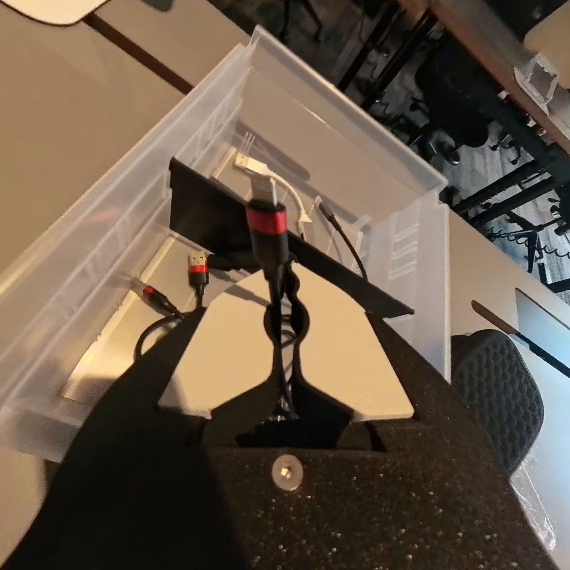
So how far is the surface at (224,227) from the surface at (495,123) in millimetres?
4442 mm
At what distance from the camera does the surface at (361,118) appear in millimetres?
232 mm
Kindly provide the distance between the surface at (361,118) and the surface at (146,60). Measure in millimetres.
231 mm
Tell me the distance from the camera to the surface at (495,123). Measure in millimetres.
3254 mm
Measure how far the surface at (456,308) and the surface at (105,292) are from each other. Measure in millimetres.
415 mm
